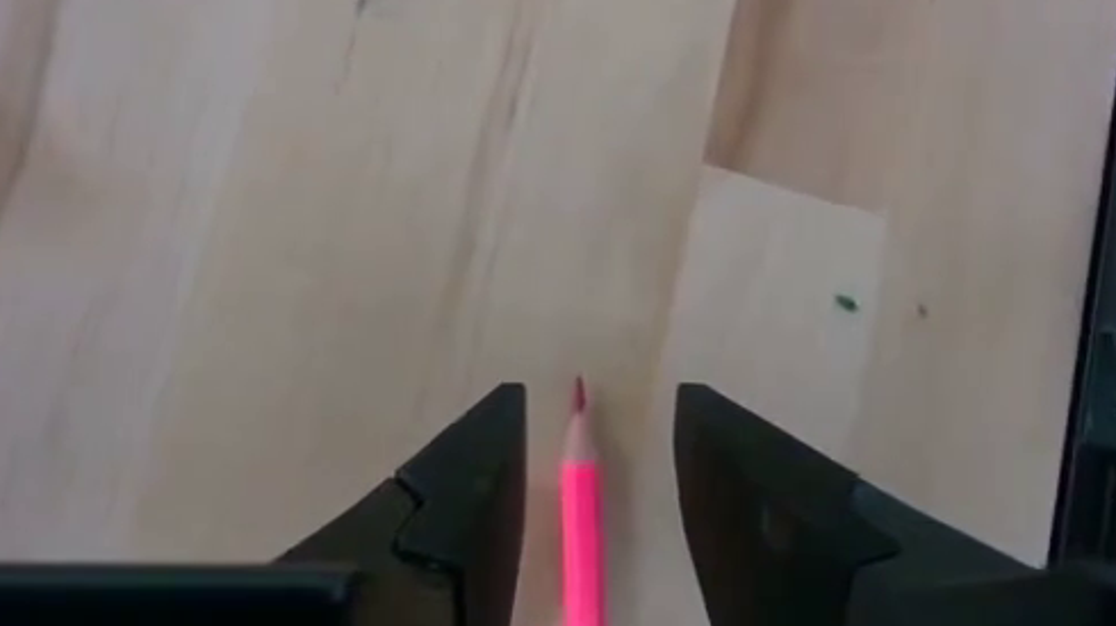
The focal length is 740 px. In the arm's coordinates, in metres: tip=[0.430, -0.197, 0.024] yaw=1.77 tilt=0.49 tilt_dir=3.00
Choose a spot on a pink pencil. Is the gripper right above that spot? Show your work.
Pink pencil: pixel (579, 561)
Going straight down, the gripper lands at: (569, 412)
Offset right in the image ~ 0.001 m
Offset up in the image ~ -0.028 m
Image right, in the arm's axes = (cos(yaw), sin(yaw)) = (cos(1.77), sin(1.77)) = (-0.198, 0.980)
Image up, in the arm's axes = (-sin(yaw), cos(yaw)) = (-0.980, -0.198)
Move = offset right * image right + offset up * image up = 0.001 * (-0.198, 0.980) + (-0.028) * (-0.980, -0.198) = (0.027, 0.007) m
New position = tip + move = (0.430, -0.197) + (0.027, 0.007) = (0.457, -0.190) m
Distance to move = sqrt(0.027**2 + 0.007**2) = 0.028 m
Lined up (within 0.02 m)? 0.028 >= 0.02, so no
